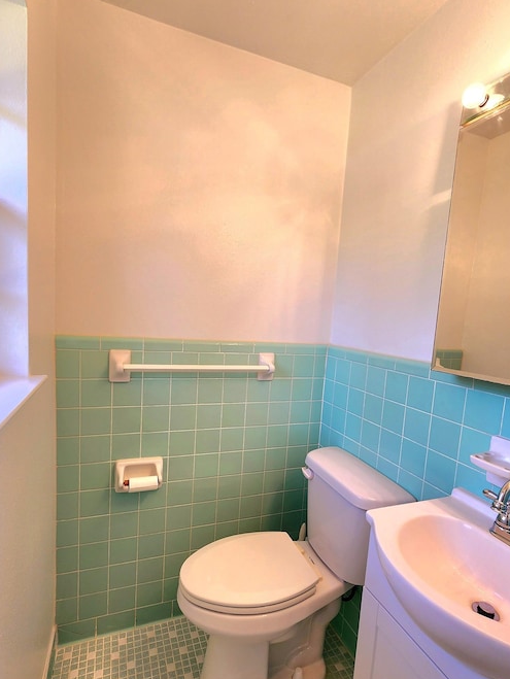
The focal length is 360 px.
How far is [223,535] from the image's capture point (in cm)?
165

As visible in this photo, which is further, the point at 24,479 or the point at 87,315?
the point at 87,315

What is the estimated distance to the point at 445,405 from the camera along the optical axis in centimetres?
116

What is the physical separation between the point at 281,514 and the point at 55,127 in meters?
1.90

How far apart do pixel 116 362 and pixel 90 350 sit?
11 centimetres

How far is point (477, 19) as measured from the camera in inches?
45.4

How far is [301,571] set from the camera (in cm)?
126

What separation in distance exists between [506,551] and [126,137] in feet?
5.87

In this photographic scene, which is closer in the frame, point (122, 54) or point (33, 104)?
point (33, 104)

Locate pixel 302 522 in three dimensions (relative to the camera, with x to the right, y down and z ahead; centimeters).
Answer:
(25, 95, 179)

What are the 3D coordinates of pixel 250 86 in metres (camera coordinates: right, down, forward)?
(-0.02, -1.06, 1.55)

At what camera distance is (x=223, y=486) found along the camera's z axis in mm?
1641

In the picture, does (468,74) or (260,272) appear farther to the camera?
(260,272)

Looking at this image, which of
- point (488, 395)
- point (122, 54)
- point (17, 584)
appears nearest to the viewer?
point (17, 584)

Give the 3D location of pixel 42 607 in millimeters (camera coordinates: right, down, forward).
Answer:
(-739, 935, 1196)

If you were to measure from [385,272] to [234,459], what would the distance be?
42.0 inches

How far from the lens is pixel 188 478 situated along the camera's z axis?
158 centimetres

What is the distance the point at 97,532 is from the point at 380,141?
202 centimetres

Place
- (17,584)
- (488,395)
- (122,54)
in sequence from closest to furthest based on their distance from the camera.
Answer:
(17,584), (488,395), (122,54)

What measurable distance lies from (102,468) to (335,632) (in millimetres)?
1303

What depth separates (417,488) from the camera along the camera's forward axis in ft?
4.06

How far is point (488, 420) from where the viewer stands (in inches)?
40.8

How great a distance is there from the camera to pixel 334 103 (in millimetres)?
1691
